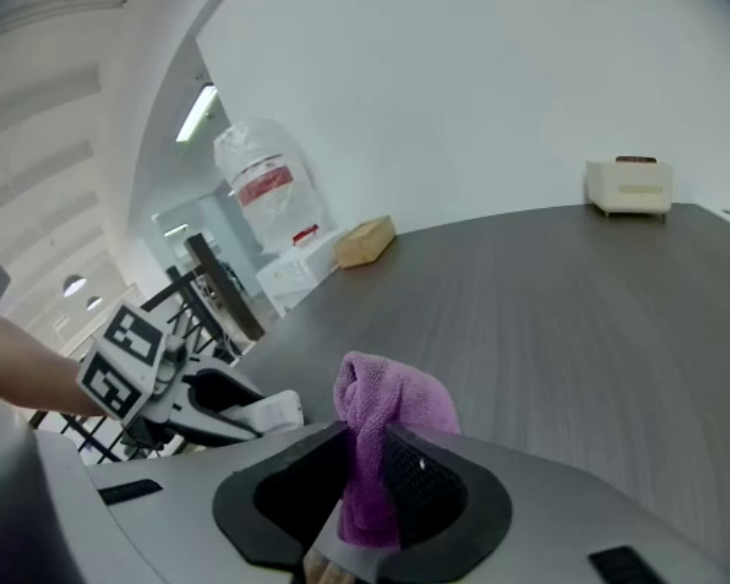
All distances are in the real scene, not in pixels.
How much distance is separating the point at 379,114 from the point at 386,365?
2.498ft

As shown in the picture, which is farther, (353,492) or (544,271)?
(544,271)

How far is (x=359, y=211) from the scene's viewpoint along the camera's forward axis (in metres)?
0.803

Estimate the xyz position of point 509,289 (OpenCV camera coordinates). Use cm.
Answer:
(21.1, -0.7, 28.6)

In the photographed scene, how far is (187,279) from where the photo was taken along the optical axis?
5.028 ft

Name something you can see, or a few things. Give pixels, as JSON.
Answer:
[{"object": "ceiling strip lamp", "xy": [197, 114]}]

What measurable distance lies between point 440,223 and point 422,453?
0.741 m

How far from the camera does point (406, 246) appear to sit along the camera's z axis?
0.630 m

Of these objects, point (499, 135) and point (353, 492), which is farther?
point (499, 135)

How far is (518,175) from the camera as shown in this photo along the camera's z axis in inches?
20.54

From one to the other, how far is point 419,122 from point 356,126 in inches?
8.09

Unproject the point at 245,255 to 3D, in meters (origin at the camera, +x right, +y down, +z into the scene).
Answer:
(-2.431, -0.786, 4.111)

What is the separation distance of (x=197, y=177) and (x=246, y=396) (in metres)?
4.893

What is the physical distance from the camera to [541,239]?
1.237 feet

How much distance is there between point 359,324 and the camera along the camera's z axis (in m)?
0.358

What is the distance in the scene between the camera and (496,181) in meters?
0.560

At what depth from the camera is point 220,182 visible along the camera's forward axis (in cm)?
338.4

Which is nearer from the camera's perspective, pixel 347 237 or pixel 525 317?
pixel 525 317
